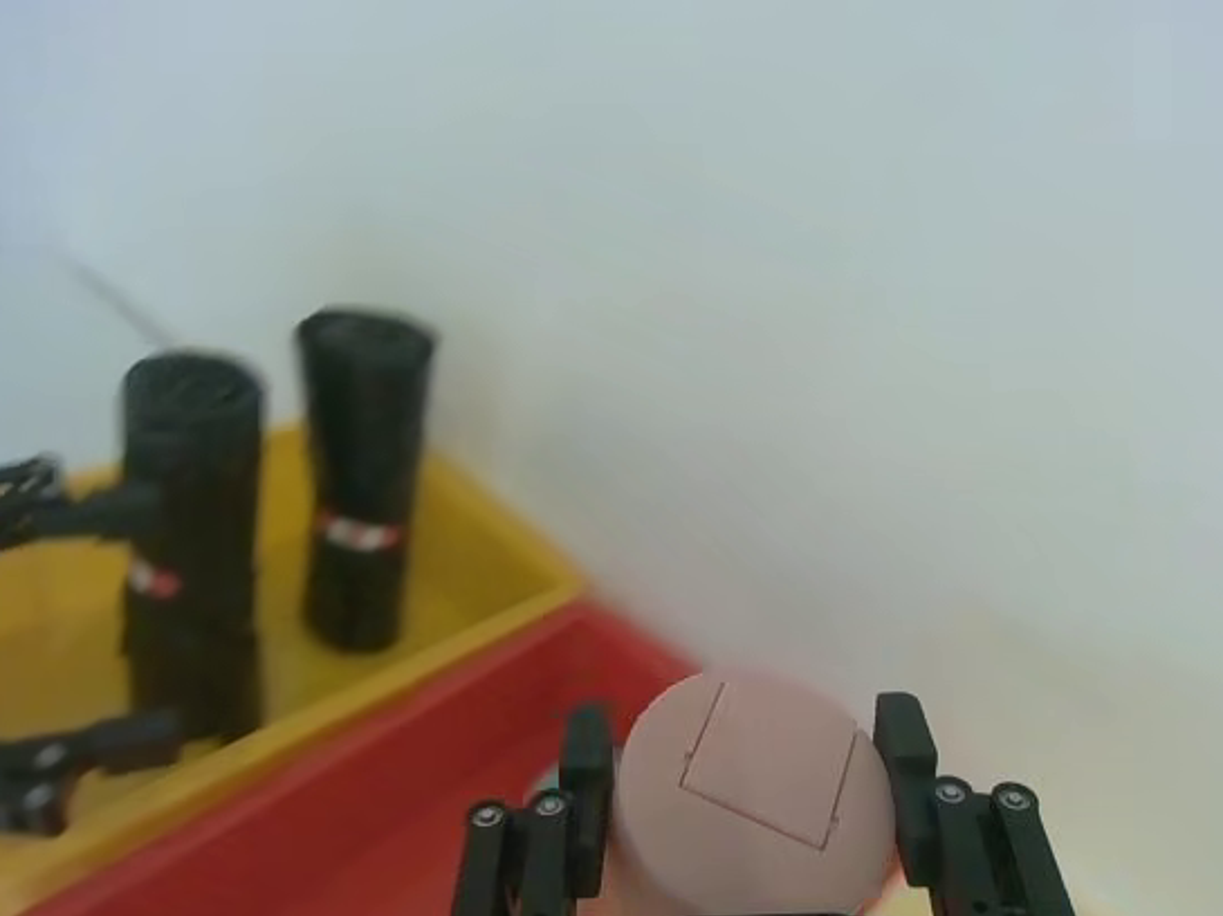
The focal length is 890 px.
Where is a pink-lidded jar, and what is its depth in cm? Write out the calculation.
Location: (752, 786)
Endpoints: (613, 811), (887, 780)
Apparent size = sqrt((887 - 613)**2 + (811 - 780)**2) = 276 px
Actual size ~ 4.4 cm
Depth = focal length * actual size / apparent size = 890 * 4.4 / 276 = 14.2 cm
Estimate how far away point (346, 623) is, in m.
0.40
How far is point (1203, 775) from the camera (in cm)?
28.7
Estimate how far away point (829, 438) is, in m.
0.33
